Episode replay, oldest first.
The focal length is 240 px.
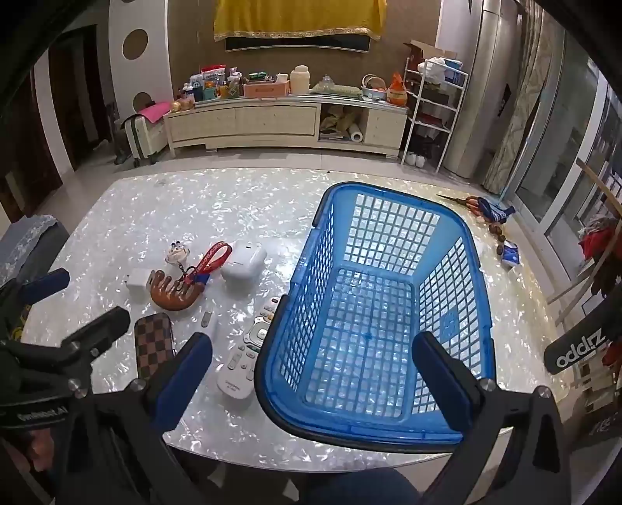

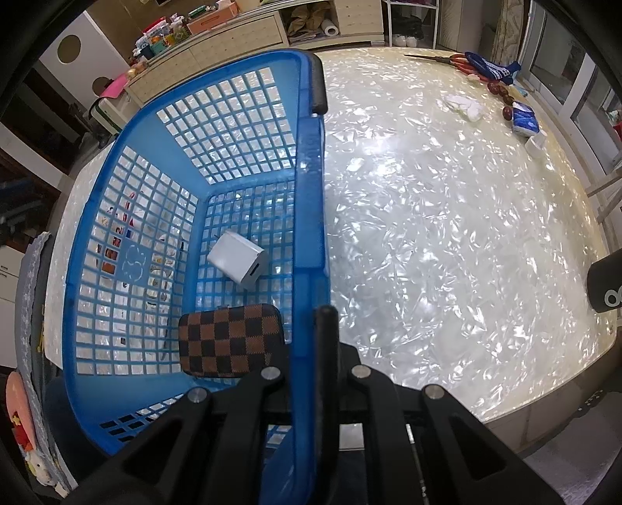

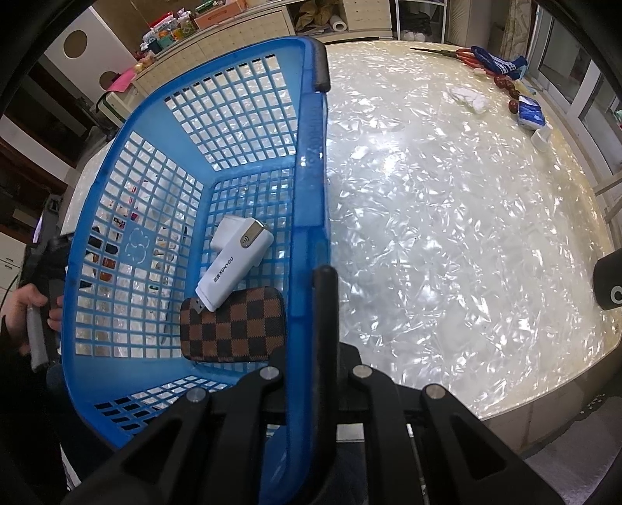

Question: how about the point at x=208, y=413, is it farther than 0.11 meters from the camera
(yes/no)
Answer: no

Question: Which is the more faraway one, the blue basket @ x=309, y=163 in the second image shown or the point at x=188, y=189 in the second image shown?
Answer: the point at x=188, y=189 in the second image shown

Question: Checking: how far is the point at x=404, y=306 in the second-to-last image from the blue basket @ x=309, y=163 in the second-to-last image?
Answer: about 0.161 meters

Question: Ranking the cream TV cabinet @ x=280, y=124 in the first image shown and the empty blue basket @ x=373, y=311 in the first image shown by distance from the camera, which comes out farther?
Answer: the cream TV cabinet

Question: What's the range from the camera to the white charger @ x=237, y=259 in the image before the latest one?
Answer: about 0.202 meters

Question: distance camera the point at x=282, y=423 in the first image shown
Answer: about 0.125 meters

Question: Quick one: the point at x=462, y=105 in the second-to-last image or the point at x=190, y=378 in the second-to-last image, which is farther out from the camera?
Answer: the point at x=462, y=105 in the second-to-last image

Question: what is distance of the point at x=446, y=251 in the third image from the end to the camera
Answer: about 0.304 meters

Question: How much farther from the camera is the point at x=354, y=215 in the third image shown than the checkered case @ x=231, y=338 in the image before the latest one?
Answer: 0.030 meters

